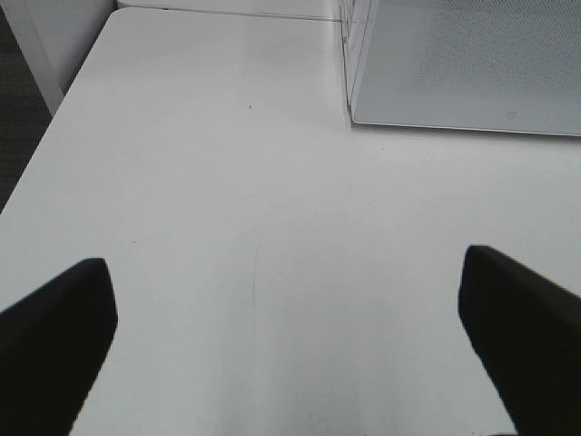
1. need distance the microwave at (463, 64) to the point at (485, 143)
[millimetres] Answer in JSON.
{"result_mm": 117}
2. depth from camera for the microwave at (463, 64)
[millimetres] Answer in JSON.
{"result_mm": 464}
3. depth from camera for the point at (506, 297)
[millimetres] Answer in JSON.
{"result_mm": 102}
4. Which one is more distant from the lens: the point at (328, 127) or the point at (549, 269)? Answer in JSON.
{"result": "point at (328, 127)"}
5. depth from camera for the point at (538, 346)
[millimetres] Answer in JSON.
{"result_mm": 91}
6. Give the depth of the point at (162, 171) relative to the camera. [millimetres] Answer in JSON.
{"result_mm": 477}
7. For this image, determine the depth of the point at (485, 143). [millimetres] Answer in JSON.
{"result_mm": 537}
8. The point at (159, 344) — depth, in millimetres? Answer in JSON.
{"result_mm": 356}
